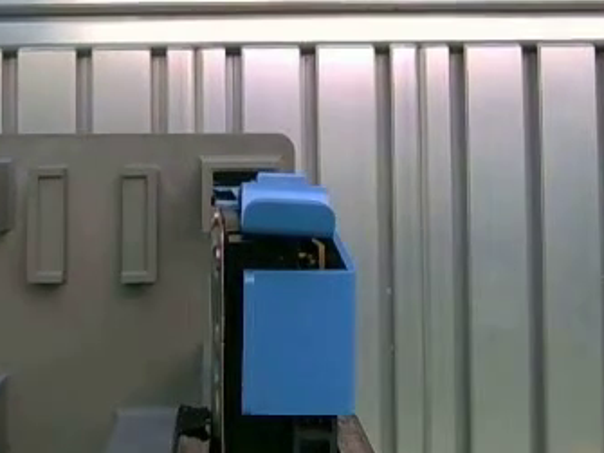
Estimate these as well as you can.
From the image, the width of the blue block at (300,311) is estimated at 1.9 cm.
